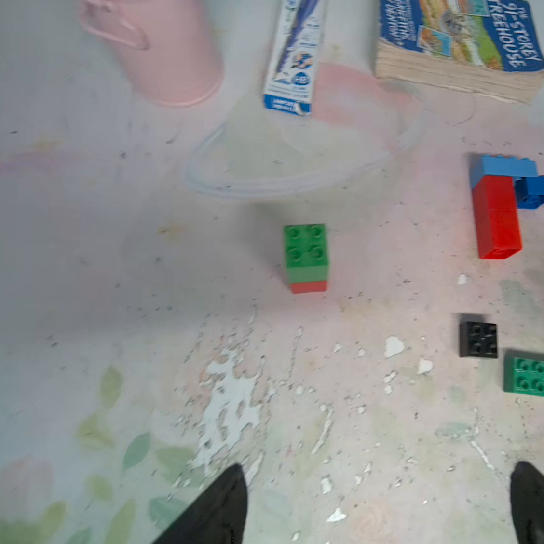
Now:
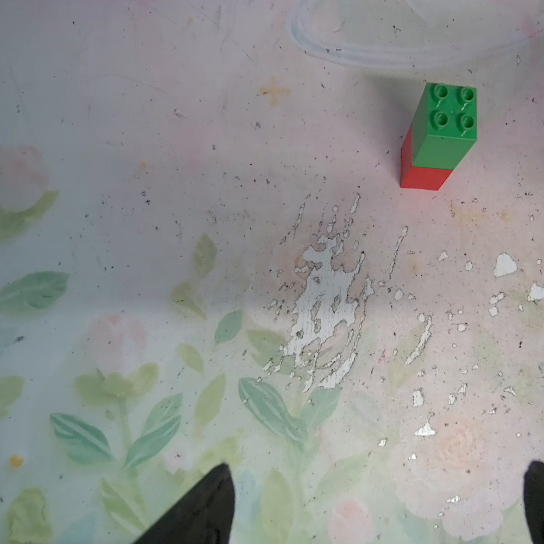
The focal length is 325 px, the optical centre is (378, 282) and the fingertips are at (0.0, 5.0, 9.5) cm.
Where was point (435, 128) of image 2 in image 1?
[292, 262]
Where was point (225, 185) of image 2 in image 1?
[129, 318]
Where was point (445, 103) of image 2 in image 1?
[298, 241]
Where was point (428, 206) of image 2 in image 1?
[320, 305]
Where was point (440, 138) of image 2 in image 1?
[298, 269]
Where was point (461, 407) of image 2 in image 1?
[368, 486]
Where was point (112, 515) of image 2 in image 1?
out of view
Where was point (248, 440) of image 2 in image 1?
out of view
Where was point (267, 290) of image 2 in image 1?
[173, 408]
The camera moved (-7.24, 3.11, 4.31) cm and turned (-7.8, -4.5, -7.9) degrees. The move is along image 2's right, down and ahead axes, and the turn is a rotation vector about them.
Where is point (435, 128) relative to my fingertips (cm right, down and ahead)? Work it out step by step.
Same point in image 1: (292, 262)
Lens distortion: small
Without the rotation = (292, 262) rotated by (7.8, 4.5, 7.9) degrees = (324, 208)
Parallax in x = 324 - 435 = -111 px
Pixels from centre = 324 - 378 = -54 px
Depth = (focal length * move right - pixels from centre * move ahead) / parallax = (325 * (-7.24) - (-54) * 4.31) / (-111) = (-2353 - (-232.74)) / (-111) = -2120.26 / (-111) = 19.1 cm
Right of the camera ~ 3.4 cm
Down from the camera ~ -8.5 cm
From the fingertips = (right, down, depth) - fingertips = (3.4, -8.5, 19.1) - (0.0, 5.0, 9.5) = (3.4, -13.5, 9.6) cm
If I closed now, would that point be between the fingertips? no
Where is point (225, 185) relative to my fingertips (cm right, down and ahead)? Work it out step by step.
Same point in image 1: (129, 318)
Lens distortion: small
Without the rotation = (129, 318) rotated by (7.8, 4.5, 7.9) degrees = (168, 242)
Parallax in x = 168 - 225 = -57 px
Pixels from centre = 168 - 378 = -210 px
Depth = (focal length * move right - pixels from centre * move ahead) / parallax = (325 * (-7.24) - (-210) * 4.31) / (-57) = (-2353 - (-905.1)) / (-57) = -1447.9 / (-57) = 25.4 cm
Right of the camera ~ -11.9 cm
Down from the camera ~ -7.1 cm
From the fingertips = (right, down, depth) - fingertips = (-11.9, -7.1, 25.4) - (0.0, 5.0, 9.5) = (-11.9, -12.1, 15.9) cm
If I closed now, would that point be between the fingertips? no
